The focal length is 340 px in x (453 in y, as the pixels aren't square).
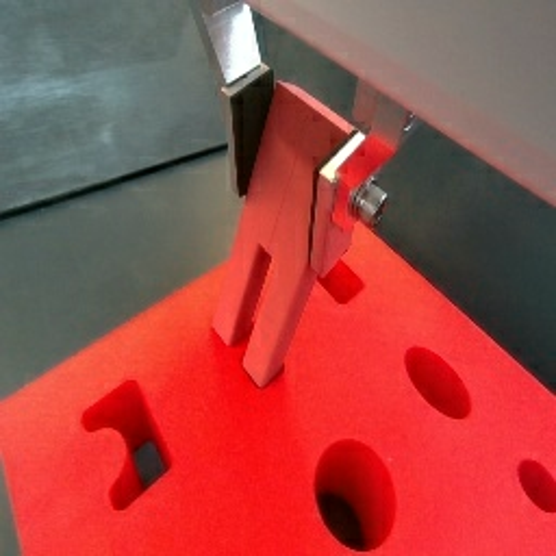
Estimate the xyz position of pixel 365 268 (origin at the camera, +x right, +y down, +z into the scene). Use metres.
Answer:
(0.063, -0.005, 0.225)

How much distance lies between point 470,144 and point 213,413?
0.436ft

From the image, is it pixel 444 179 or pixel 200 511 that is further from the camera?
pixel 444 179

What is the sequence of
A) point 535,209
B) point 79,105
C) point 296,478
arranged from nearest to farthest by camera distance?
point 296,478 < point 535,209 < point 79,105

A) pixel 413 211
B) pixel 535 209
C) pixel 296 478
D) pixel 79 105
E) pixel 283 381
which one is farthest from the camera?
pixel 79 105

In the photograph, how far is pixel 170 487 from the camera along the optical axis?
0.140 m

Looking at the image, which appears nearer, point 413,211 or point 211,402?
point 211,402

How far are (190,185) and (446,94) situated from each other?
0.302 m

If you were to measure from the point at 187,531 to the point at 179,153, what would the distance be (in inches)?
11.59

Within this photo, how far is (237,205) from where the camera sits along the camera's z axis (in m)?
0.332

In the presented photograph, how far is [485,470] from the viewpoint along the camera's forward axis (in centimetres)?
15.7

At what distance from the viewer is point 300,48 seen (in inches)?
14.84

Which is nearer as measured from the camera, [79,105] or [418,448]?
[418,448]

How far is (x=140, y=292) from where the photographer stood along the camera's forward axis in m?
0.261

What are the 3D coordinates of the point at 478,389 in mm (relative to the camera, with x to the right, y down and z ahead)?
(111, 45, 180)

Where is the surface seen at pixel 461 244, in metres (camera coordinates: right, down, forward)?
(0.149, -0.020, 0.265)

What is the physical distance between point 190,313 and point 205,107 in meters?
0.245

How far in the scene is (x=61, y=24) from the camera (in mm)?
316

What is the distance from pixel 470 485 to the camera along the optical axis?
0.152 m

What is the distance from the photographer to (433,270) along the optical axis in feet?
0.933

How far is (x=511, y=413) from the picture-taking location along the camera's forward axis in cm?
17.5

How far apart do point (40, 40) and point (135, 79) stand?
0.270 ft

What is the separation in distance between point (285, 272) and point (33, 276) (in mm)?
221
